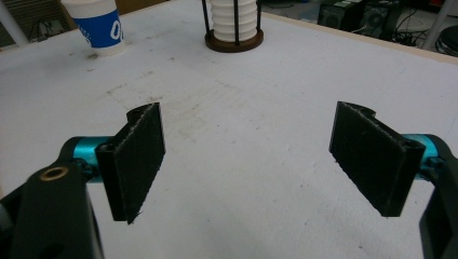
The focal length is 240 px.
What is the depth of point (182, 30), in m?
0.491
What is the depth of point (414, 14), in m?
2.117
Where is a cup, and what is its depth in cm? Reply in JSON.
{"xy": [94, 14], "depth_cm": 37.1}
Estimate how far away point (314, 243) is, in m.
0.167
